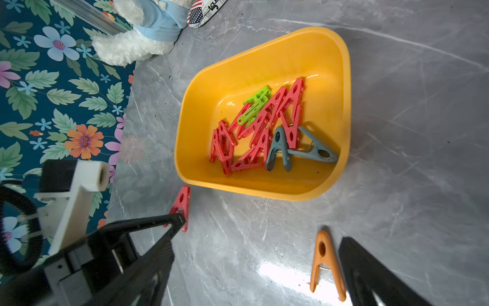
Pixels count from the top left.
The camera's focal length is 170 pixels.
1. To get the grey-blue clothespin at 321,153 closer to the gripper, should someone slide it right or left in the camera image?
Left
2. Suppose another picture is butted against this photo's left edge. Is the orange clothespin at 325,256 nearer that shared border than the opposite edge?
No
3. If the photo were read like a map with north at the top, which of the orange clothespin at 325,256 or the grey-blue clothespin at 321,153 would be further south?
The orange clothespin
